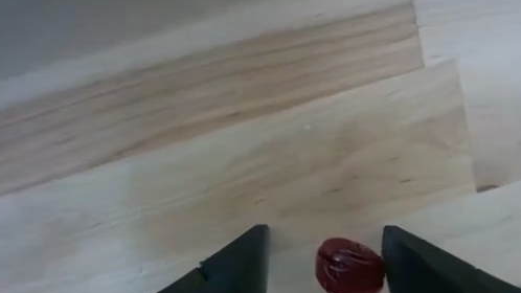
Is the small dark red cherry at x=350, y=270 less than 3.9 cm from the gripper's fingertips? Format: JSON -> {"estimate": true}
